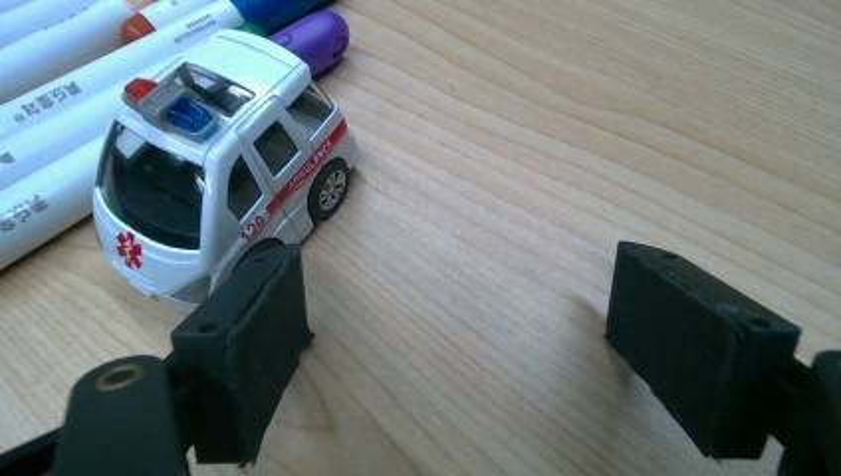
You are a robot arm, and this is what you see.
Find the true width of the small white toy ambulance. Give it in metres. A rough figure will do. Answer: Around 0.04 m
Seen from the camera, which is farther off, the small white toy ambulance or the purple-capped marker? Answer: The purple-capped marker
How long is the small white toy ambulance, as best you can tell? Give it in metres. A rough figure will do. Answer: Around 0.06 m
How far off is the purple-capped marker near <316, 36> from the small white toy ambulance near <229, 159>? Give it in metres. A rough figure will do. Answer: Around 0.07 m
